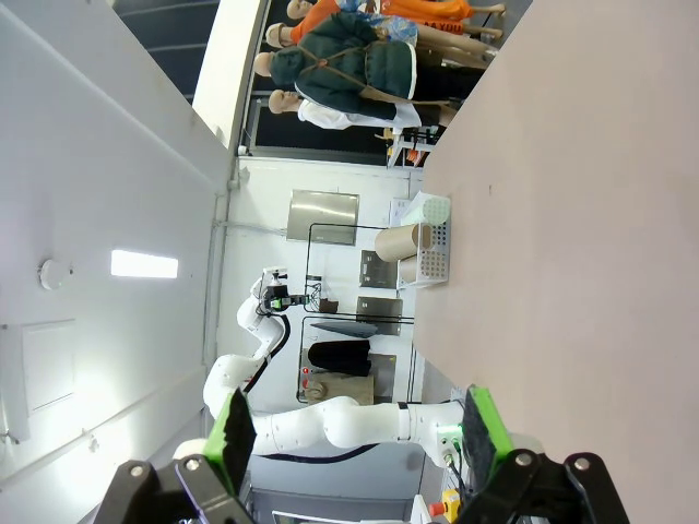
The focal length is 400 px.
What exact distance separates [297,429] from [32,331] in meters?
1.420

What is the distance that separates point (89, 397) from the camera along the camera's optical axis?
1885 millimetres

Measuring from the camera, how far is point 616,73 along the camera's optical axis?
28.0cm

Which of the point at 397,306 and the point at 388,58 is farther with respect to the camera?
the point at 397,306

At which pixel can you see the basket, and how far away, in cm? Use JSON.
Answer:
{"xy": [436, 259], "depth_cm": 83.1}

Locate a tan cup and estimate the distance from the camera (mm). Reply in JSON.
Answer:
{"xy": [401, 243], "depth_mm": 938}

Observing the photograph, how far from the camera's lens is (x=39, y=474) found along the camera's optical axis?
4.290 feet

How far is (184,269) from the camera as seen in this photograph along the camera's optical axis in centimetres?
342.7

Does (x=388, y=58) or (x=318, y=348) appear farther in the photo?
(x=318, y=348)

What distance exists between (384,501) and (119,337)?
3.249 m

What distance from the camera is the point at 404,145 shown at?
3018 mm

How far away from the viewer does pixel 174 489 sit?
0.083 metres

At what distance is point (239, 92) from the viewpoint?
4.153 metres

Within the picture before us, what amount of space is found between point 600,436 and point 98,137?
2.451 metres

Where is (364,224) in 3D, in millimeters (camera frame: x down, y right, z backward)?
(-572, 131, -4332)

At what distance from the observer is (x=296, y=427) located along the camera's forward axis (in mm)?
1009

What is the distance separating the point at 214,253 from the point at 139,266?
1.672 metres

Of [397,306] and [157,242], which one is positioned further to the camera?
[397,306]

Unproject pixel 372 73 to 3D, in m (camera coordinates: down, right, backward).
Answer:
(-1.044, 0.106, -1.862)
